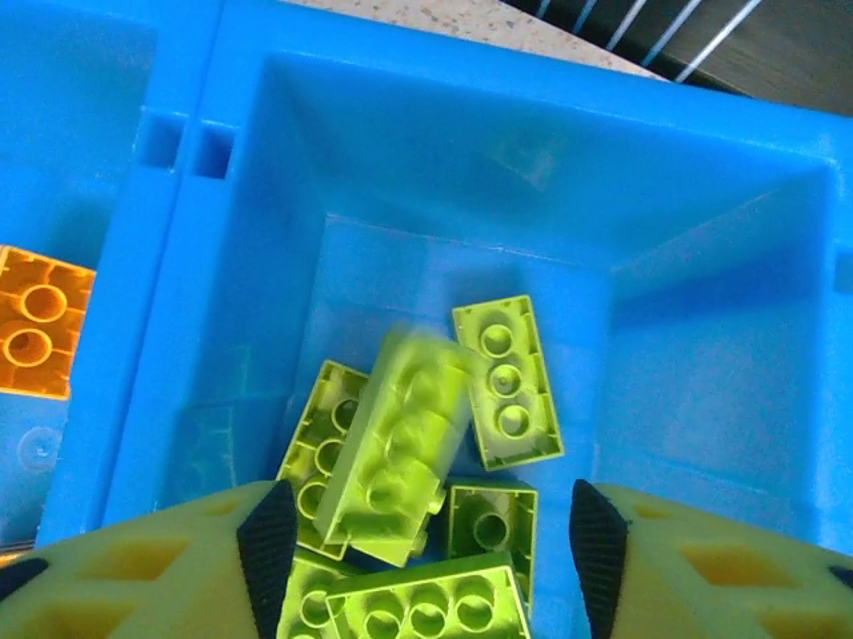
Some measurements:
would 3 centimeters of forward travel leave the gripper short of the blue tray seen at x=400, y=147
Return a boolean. true
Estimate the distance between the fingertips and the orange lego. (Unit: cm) 16.4 centimeters
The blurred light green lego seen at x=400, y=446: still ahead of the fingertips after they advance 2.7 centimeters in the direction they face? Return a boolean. true
